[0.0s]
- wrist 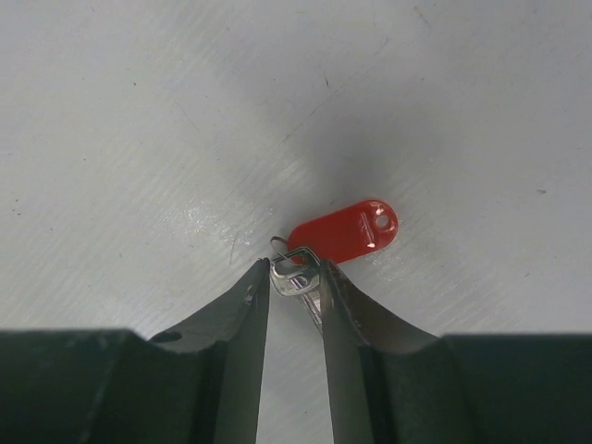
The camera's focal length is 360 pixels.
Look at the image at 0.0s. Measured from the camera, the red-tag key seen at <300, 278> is 15.4 cm away.
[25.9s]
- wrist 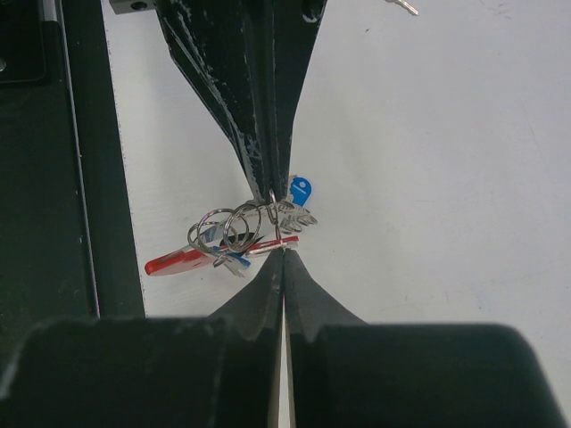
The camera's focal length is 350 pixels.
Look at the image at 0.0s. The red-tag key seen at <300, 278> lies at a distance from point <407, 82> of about 9.1 cm.
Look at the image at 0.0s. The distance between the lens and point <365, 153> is 15.0 cm.
